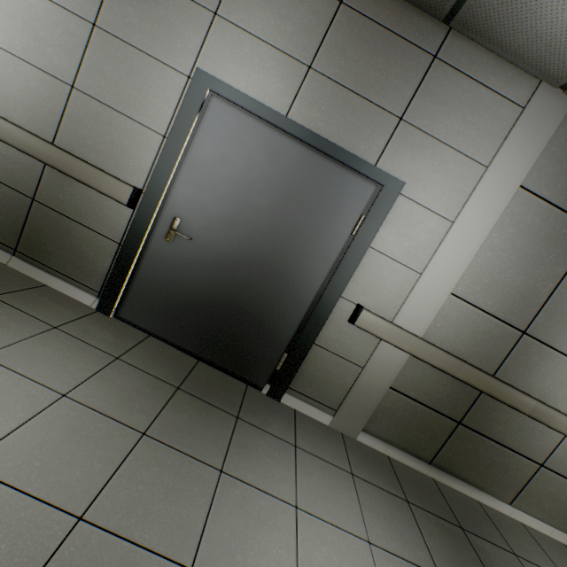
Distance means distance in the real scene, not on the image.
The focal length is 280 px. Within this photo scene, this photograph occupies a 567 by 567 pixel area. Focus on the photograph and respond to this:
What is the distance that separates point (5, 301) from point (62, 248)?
0.61 meters

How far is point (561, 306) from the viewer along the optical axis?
2441mm

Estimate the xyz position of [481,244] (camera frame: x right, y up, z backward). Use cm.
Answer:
(166, 32, -238)

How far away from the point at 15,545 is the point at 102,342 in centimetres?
136

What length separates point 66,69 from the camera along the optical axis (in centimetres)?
225

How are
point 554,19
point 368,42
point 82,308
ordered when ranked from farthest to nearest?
point 82,308 > point 368,42 > point 554,19

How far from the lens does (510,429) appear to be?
2645 millimetres

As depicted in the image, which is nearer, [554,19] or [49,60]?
[554,19]

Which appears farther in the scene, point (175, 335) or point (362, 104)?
point (175, 335)

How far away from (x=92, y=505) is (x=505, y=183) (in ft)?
10.8

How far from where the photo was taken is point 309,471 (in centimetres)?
201

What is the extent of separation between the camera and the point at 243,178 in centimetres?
233

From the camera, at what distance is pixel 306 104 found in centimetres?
224

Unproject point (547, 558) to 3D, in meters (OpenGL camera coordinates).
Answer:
(2.27, -2.37, -2.44)

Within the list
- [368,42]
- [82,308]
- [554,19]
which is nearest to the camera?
[554,19]

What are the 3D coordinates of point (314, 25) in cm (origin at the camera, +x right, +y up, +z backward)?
(23, 196, -215)

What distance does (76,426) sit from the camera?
1.49 m

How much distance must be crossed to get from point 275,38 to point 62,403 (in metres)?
2.86

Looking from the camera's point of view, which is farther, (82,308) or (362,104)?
(82,308)

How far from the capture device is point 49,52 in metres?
2.24

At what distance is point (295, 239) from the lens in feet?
7.86

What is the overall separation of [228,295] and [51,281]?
1580 mm

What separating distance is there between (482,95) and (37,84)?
351cm
